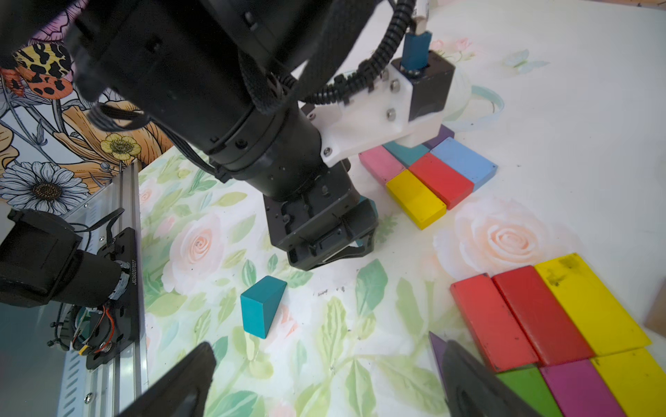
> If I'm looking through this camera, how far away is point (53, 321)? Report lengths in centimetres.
35.0
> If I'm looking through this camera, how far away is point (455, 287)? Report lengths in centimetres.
18.9
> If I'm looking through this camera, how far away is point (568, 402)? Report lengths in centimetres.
14.1
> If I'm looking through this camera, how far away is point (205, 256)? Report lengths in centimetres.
31.9
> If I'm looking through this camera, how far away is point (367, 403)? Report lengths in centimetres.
18.5
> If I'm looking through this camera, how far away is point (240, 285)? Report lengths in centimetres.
27.7
